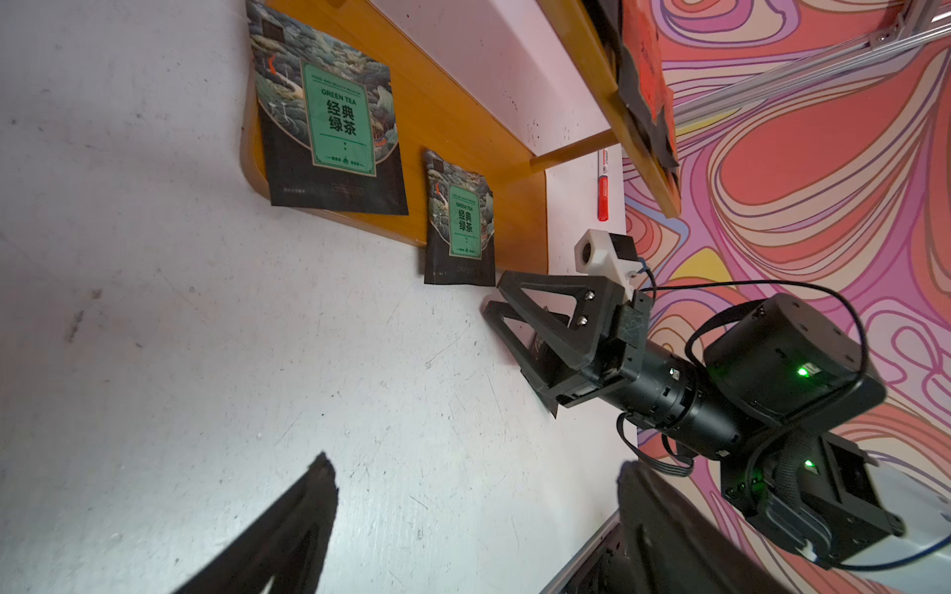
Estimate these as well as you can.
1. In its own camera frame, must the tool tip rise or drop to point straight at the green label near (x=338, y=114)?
up
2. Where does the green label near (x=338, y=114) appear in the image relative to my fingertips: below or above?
above
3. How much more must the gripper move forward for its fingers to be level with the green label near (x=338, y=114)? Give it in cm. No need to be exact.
14
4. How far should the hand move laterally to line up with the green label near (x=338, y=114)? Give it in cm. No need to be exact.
left 8
